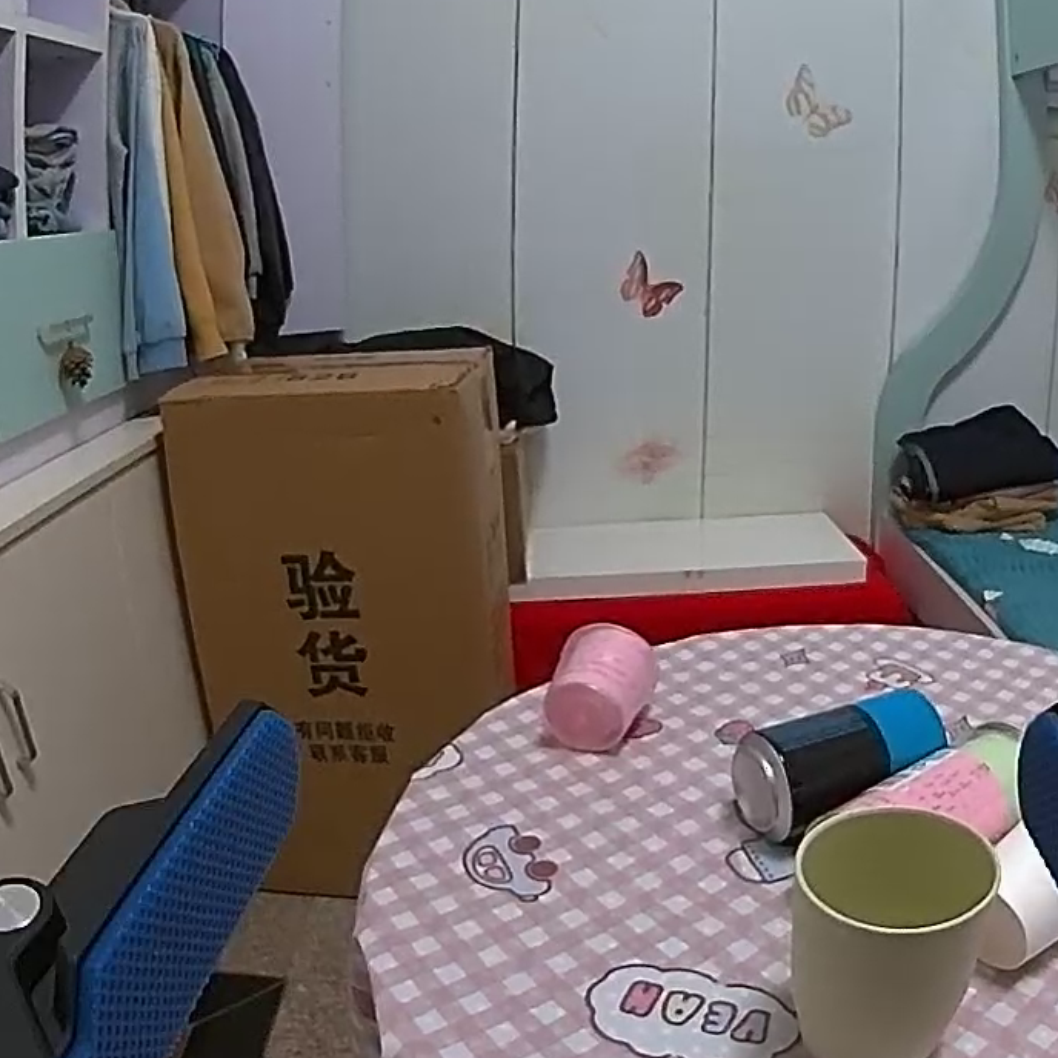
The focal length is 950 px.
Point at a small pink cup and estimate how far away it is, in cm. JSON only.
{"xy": [598, 685], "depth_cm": 57.3}
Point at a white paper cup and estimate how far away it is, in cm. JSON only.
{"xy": [1026, 912], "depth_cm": 35.5}
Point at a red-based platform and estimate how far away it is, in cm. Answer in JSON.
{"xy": [695, 589], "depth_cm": 167.5}
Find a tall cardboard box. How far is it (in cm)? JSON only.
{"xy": [340, 597], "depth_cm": 121.1}
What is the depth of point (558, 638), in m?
1.598
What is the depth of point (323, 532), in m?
1.185
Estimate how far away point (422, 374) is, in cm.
123.2
